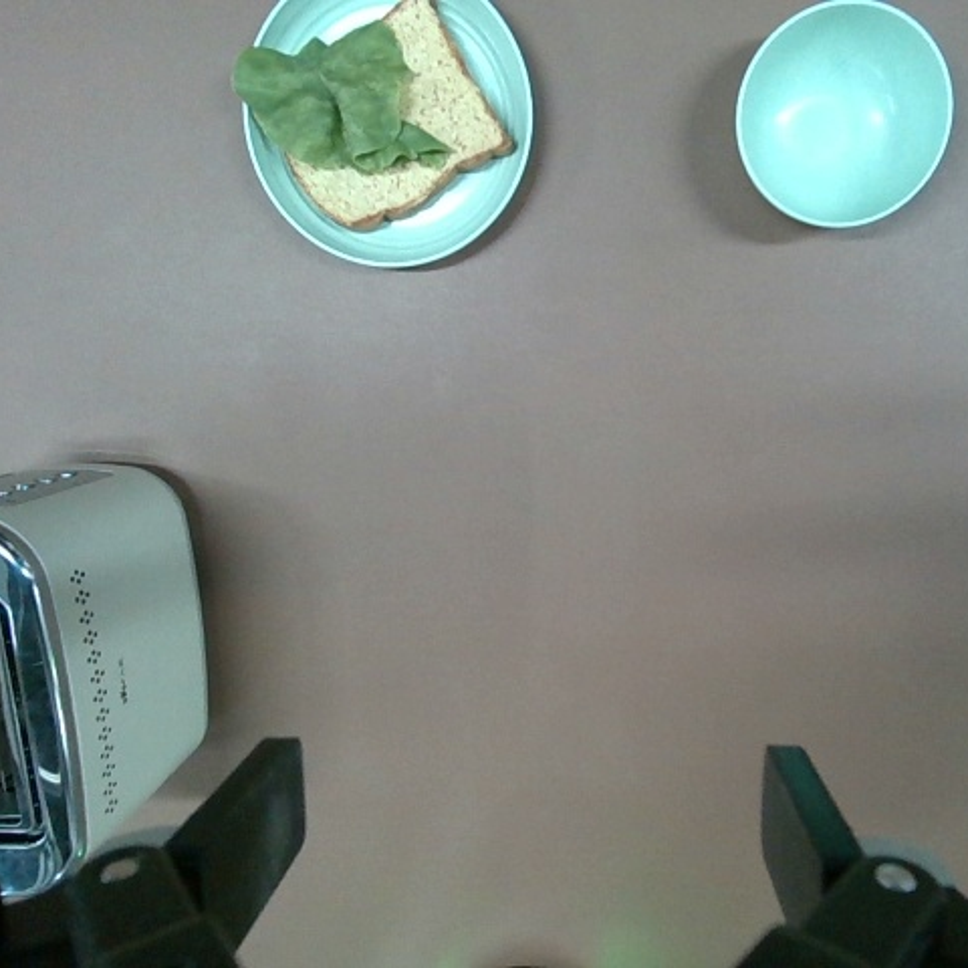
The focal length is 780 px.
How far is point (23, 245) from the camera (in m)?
0.576
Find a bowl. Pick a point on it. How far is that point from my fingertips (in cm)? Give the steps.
Where the fingertips would meet: at (534, 788), depth ≈ 16.4 cm
Bowl: at (848, 89), depth ≈ 52.3 cm
Forward = object depth - fingertip depth = 52.3 - 16.4 = 35.9 cm
Right of the fingertips ≈ 18.9 cm
Down from the fingertips ≈ -33.4 cm
Distance = sqrt(forward^2 + right^2 + down^2) = sqrt(35.9^2 + 18.9^2 + (-33.4)^2) = 52.6 cm
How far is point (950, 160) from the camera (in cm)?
54.1
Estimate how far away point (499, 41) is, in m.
0.523
